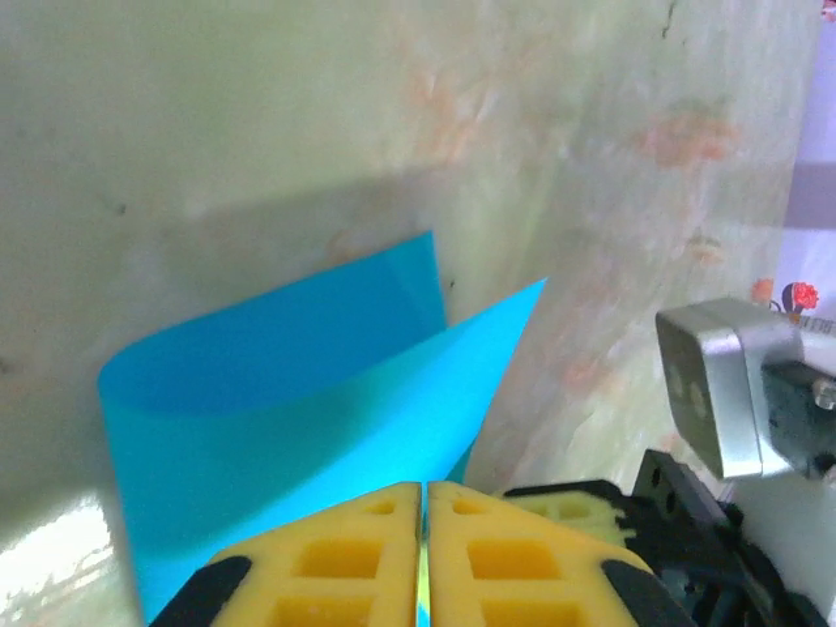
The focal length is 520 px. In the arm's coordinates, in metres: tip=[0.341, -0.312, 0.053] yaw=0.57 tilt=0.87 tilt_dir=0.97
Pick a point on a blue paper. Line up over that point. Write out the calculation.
Blue paper: pixel (327, 391)
Going straight down, the gripper lands at: (302, 414)
Error right in the picture ≈ 0.007 m
Error up in the picture ≈ 0.005 m
Picture right, in the arm's axes = (cos(yaw), sin(yaw)) = (cos(0.57), sin(0.57)) = (0.842, 0.540)
Picture up, in the arm's axes = (-sin(yaw), cos(yaw)) = (-0.540, 0.842)
Move = error right × picture right + error up × picture up = 0.007 × (0.842, 0.540) + 0.005 × (-0.540, 0.842) = (0.003, 0.008) m
Target = tip + move = (0.341, -0.312) + (0.003, 0.008) = (0.344, -0.304) m
Length of the move = √(0.003² + 0.008²) = 0.009 m
Lined up before the move (within 0.02 m)? 0.009 < 0.02, so yes
